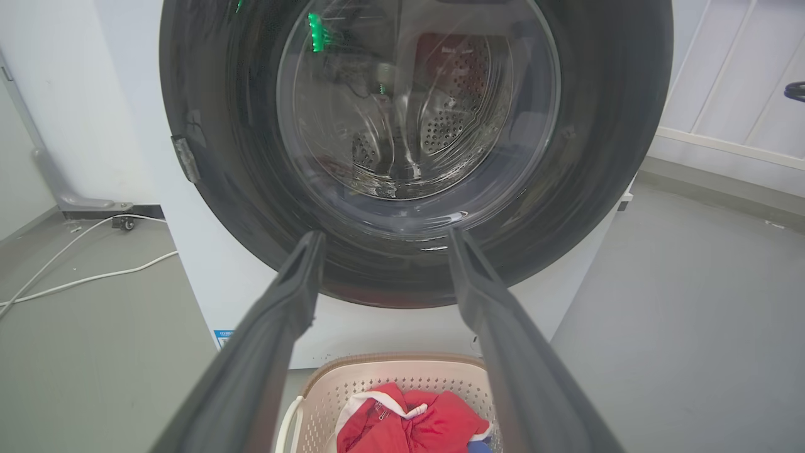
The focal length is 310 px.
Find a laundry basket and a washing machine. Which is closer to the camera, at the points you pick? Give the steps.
Laundry basket: at (437, 373), depth ≈ 47.1 cm
Washing machine: at (375, 121), depth ≈ 38.3 cm
Compare the depths: 38.3 < 47.1
Closer: washing machine
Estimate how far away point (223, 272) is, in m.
0.42
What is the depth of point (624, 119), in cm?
30.6
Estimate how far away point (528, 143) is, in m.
0.37
